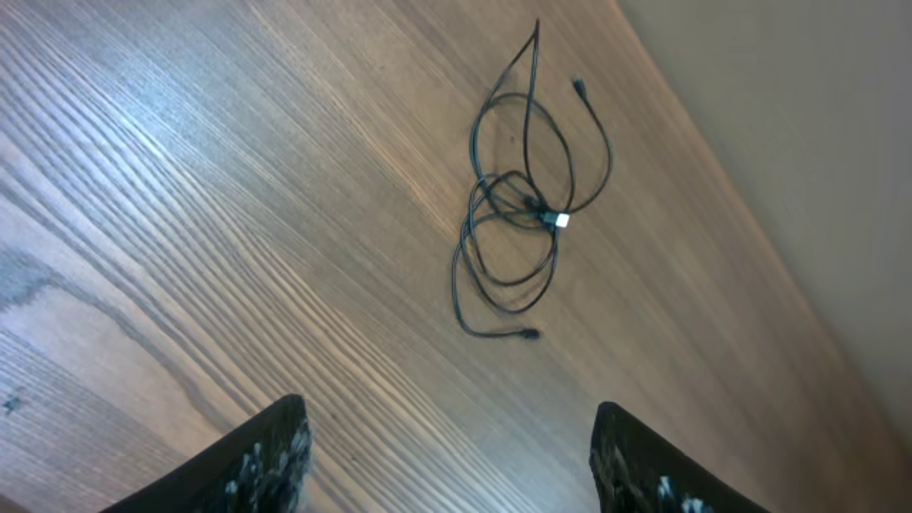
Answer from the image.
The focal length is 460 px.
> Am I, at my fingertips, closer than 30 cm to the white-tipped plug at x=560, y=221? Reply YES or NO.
NO.
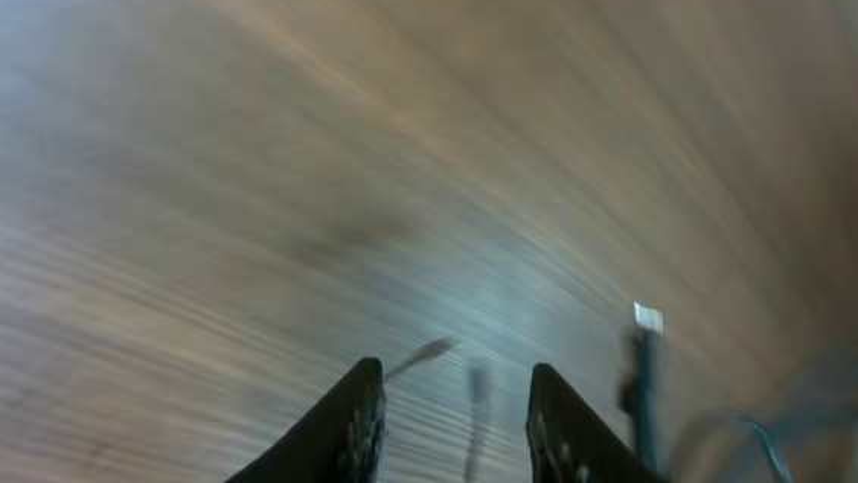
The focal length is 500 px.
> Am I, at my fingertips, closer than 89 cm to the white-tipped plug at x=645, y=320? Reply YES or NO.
YES.
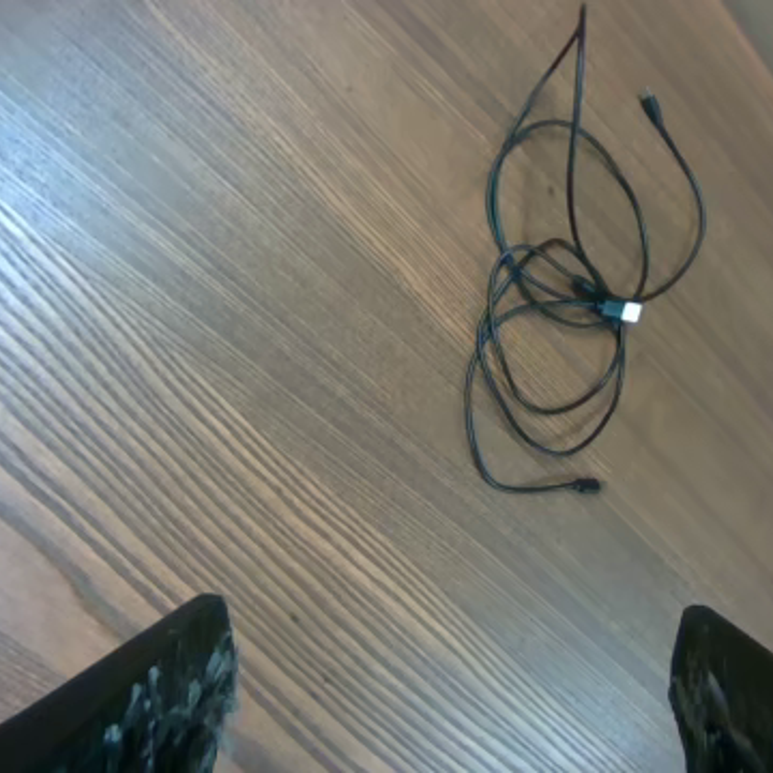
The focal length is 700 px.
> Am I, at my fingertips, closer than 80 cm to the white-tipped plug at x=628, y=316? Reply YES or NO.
YES.
